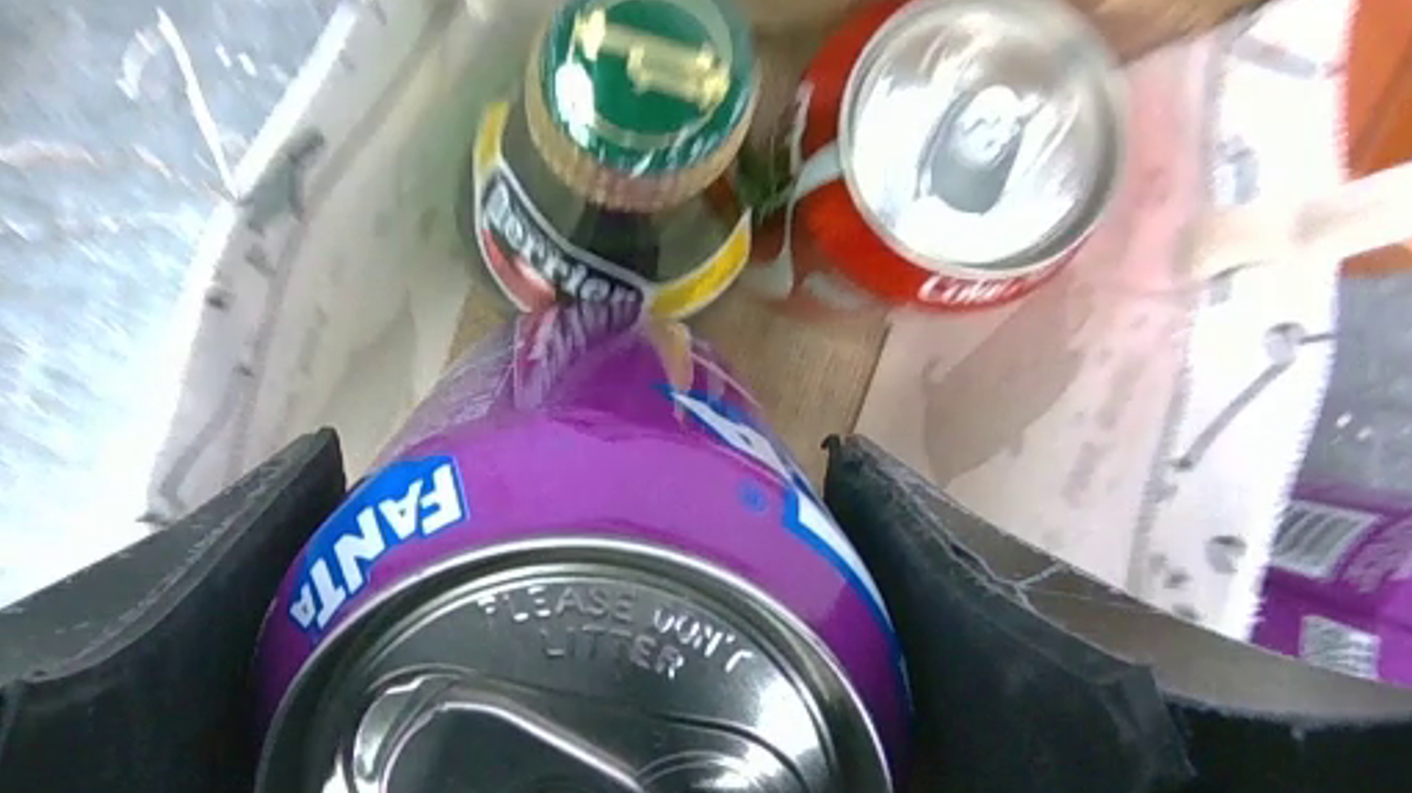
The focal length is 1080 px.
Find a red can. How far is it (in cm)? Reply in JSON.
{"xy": [957, 139], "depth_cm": 19.3}
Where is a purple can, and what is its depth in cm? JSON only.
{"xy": [587, 705], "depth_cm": 8.6}
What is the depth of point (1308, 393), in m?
0.160
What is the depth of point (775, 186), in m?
0.216
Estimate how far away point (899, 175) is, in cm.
19.4
